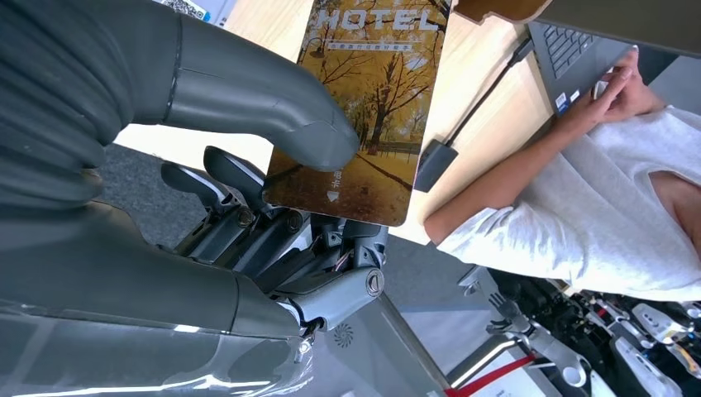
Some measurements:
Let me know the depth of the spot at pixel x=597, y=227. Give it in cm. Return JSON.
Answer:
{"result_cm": 46.2}
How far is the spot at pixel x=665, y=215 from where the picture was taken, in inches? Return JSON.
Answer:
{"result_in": 18.3}
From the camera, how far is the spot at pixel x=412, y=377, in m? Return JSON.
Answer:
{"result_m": 1.215}
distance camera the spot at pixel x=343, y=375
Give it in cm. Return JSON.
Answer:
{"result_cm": 130.7}
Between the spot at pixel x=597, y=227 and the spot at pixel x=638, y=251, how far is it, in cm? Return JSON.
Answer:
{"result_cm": 5.2}
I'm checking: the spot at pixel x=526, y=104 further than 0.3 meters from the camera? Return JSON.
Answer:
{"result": true}
